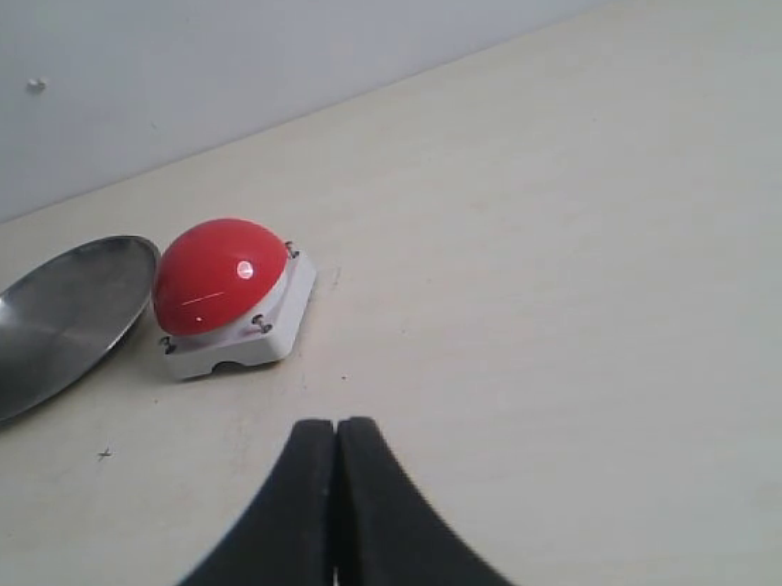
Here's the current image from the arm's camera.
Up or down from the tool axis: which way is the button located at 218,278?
down

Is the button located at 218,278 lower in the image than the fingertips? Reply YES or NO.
NO

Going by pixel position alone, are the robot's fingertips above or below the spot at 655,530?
above

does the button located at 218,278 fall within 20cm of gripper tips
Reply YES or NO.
NO

